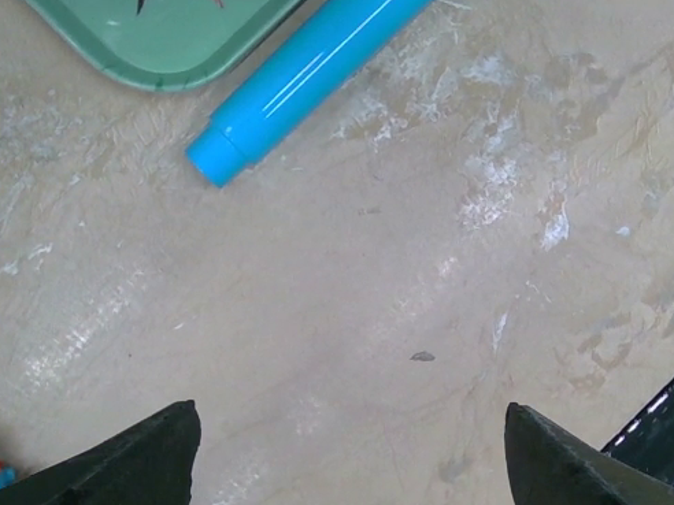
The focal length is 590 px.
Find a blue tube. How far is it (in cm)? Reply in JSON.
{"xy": [243, 143], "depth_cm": 27.6}
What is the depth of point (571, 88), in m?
0.34
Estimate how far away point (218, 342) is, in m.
0.32
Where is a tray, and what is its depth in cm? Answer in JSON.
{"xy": [170, 47], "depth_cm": 28.2}
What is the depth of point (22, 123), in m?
0.28
